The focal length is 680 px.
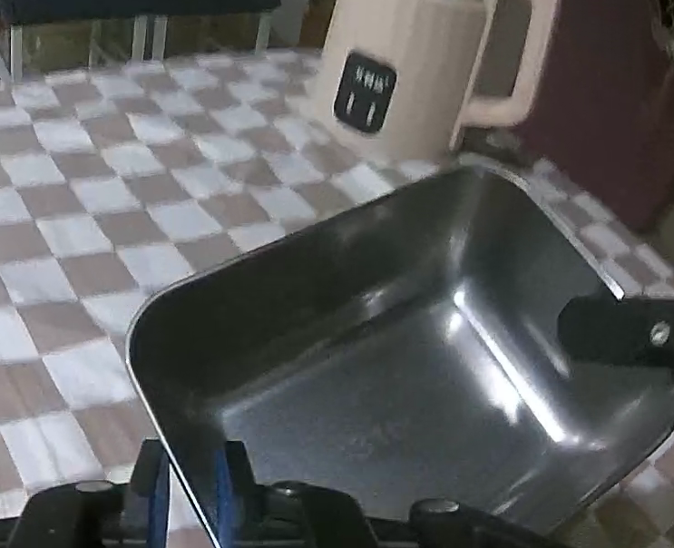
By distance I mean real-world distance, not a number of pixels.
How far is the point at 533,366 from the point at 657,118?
78.67 inches

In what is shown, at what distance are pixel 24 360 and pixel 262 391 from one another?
0.641 feet

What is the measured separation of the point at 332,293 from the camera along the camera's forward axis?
206 millimetres

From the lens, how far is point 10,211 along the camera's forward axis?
0.42m

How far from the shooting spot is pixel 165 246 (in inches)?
16.98

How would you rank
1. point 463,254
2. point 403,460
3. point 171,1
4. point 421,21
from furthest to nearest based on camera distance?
point 171,1 → point 421,21 → point 463,254 → point 403,460

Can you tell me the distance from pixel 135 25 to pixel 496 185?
1.71 m

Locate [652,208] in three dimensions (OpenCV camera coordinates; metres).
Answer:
(1.085, -0.225, 2.129)

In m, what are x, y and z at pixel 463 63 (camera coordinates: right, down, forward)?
(0.111, -0.175, 0.548)

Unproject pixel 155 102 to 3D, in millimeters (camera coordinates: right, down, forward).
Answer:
(-155, -153, 569)

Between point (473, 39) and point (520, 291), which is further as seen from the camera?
point (473, 39)

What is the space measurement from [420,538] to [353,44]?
1.688 ft

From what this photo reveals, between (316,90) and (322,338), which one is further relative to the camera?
(316,90)

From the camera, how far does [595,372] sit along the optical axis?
0.635ft

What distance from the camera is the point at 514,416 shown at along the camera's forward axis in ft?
0.69

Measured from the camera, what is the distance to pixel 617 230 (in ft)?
2.00

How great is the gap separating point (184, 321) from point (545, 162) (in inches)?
22.55

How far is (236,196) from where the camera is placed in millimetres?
490

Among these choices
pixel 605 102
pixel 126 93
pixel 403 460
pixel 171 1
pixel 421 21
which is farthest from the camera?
pixel 605 102

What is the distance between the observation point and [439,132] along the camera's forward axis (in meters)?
0.59

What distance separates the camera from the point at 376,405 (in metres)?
0.20

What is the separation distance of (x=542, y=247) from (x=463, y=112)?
1.332ft

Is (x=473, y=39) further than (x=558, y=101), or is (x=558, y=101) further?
(x=558, y=101)
